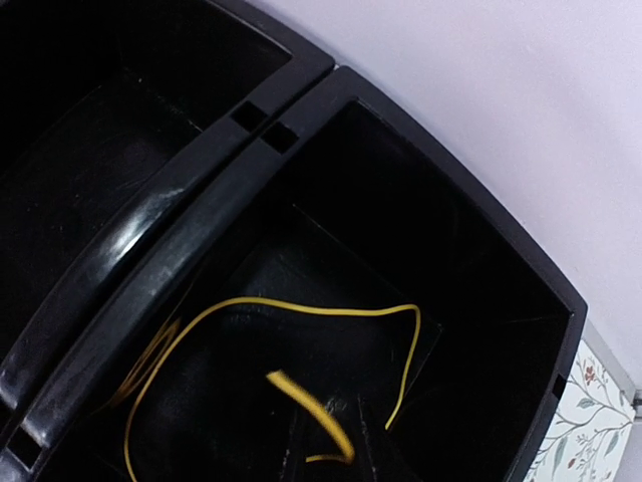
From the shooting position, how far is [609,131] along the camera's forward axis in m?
0.129

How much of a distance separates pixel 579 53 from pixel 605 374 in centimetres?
24.9

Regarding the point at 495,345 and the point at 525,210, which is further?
the point at 525,210

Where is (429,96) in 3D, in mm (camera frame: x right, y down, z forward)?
(67, -88, 193)

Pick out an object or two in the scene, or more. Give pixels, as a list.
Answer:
- yellow cable (301, 308)

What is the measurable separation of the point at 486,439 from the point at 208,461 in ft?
0.341

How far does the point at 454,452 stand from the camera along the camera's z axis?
0.092 m

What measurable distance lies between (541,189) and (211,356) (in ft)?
0.690

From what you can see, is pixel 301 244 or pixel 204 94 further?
pixel 301 244

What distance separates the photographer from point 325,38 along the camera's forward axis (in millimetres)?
202

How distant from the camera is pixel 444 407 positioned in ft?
0.376

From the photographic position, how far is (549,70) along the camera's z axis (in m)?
0.132

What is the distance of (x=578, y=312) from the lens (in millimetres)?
92

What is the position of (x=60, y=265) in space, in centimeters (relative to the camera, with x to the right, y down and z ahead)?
(-11.1, 1.1, 11.5)

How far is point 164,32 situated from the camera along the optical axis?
0.335 ft

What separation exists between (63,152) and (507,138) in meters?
0.239

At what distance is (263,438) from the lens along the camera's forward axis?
0.401 ft

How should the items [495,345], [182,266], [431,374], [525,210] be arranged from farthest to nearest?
[525,210] → [431,374] → [495,345] → [182,266]
